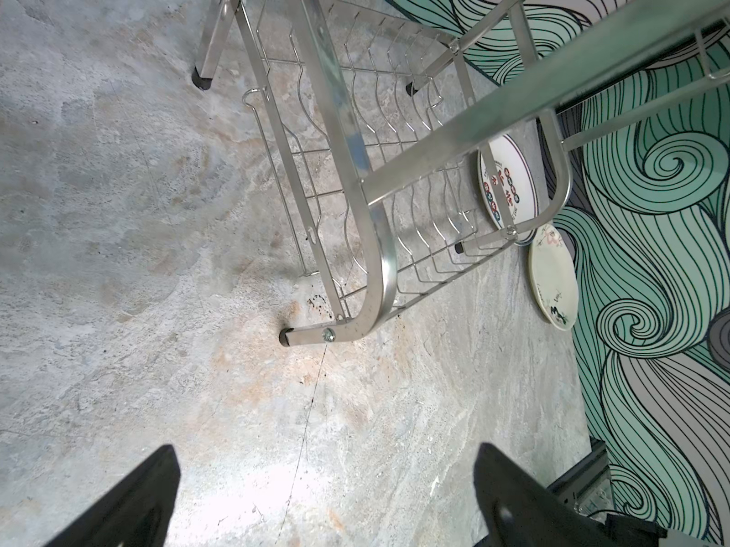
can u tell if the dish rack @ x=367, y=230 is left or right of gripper I'm going with right.
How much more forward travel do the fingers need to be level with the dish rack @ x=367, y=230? Roughly 8.6 centimetres.
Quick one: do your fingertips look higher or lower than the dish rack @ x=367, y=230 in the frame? The fingertips are lower in the frame.
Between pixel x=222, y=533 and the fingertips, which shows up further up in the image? In the image, the fingertips appear further up.
